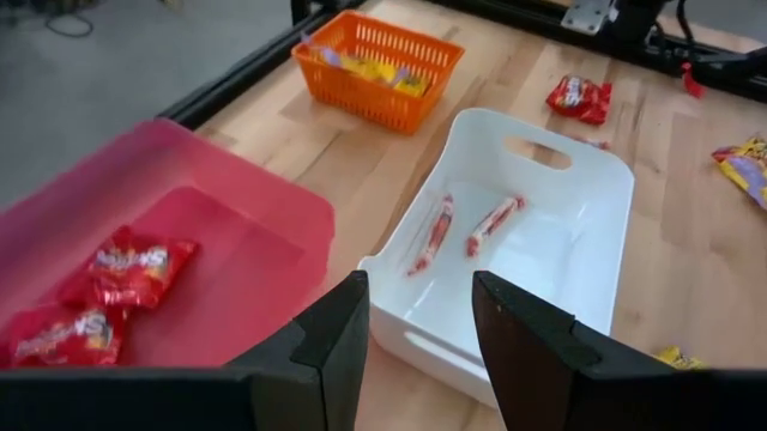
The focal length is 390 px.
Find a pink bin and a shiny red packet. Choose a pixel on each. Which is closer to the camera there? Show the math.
Pink bin: at (161, 183), depth ~ 33.7 cm
Shiny red packet: at (579, 99), depth ~ 43.8 cm
Compare the depths: 33.7 < 43.8
Closer: pink bin
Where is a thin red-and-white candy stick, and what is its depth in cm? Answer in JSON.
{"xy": [512, 204], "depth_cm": 34.5}
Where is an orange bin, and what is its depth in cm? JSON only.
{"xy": [361, 36], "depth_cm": 46.2}
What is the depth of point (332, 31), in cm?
43.7
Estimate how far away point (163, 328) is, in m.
0.274
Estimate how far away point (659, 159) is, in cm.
41.2
